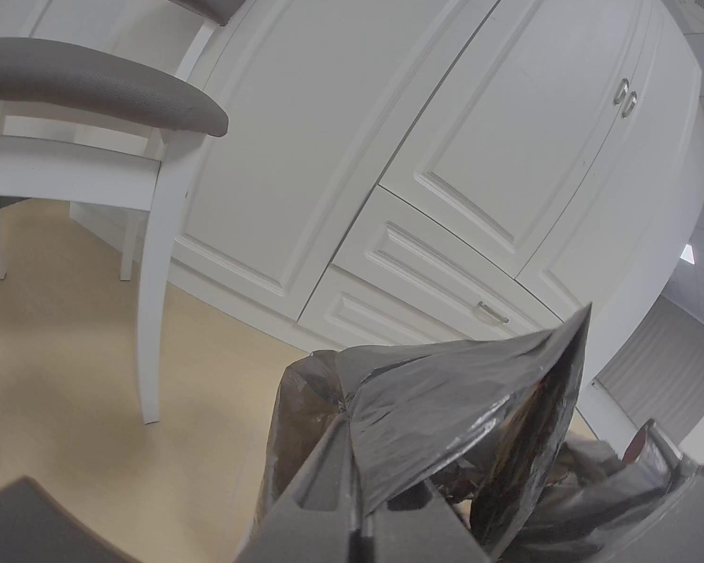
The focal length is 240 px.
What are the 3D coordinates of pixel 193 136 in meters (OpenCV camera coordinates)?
(-0.115, -0.106, 0.144)

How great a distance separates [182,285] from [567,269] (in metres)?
1.001

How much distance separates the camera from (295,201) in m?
0.463

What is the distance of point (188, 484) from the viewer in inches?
9.55

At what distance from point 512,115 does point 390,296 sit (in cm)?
46.6

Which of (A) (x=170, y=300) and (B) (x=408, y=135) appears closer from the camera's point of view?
(B) (x=408, y=135)

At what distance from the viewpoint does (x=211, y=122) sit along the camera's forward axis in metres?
0.140

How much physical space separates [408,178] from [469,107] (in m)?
0.189

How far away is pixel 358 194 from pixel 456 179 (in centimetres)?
19.7

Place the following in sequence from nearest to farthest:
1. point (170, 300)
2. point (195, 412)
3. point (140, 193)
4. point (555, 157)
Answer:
point (140, 193) < point (195, 412) < point (555, 157) < point (170, 300)

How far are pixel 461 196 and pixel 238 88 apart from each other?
0.485 meters

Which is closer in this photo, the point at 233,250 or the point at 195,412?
the point at 195,412

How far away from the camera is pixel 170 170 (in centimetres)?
14.9

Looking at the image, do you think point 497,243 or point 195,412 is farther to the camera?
point 497,243

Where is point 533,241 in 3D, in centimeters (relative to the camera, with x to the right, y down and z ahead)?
(42.1, -9.7, 48.2)

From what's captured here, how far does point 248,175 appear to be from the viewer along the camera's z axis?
44.2cm

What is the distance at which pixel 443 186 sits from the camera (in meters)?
0.445

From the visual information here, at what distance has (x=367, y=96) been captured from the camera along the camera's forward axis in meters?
0.380

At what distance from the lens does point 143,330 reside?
0.207m

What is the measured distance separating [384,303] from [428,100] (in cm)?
42.9

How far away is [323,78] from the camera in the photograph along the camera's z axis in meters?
0.367

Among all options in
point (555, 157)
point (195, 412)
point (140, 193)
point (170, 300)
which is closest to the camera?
point (140, 193)

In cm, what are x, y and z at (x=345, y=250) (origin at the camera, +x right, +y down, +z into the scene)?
(-1.4, -6.3, 49.5)
